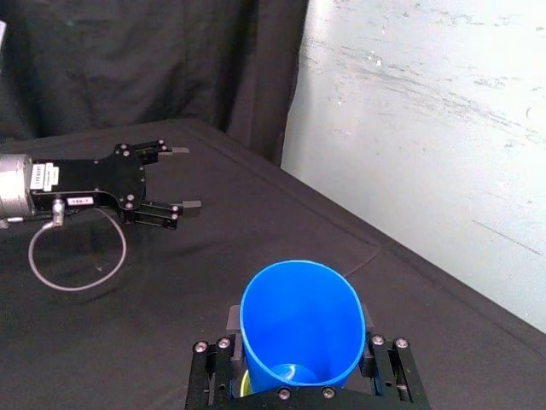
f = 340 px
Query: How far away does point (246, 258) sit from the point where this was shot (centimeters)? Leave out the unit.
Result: 43.1
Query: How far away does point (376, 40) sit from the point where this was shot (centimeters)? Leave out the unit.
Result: 70.7
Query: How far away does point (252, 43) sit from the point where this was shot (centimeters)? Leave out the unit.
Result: 76.6
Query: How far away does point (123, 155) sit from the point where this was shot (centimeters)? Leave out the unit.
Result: 34.4
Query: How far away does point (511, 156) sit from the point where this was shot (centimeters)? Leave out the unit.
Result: 57.3
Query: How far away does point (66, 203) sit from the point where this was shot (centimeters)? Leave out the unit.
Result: 30.7
